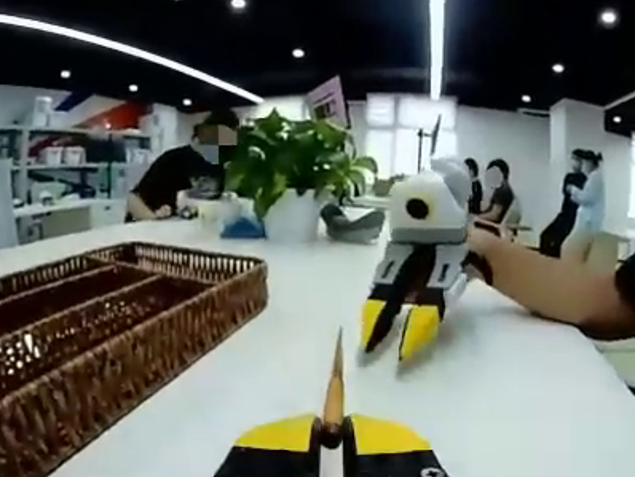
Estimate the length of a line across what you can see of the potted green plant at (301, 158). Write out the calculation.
Actual size ~ 25.4 cm
Edge pixels: (254, 206), (334, 126)
Size in the image = sqrt((334 - 254)**2 + (206 - 126)**2) = 113 px
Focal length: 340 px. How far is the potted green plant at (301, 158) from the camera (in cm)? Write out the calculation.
Depth = focal length * actual size / size in the image = 340 * 25.4 / 113 = 76.4 cm
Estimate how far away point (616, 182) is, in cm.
337.5
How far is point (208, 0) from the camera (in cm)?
248.6
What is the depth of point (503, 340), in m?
0.310
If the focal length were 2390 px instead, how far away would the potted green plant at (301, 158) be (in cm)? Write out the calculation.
Depth = focal length * actual size / size in the image = 2390 * 25.4 / 113 = 537.2 cm
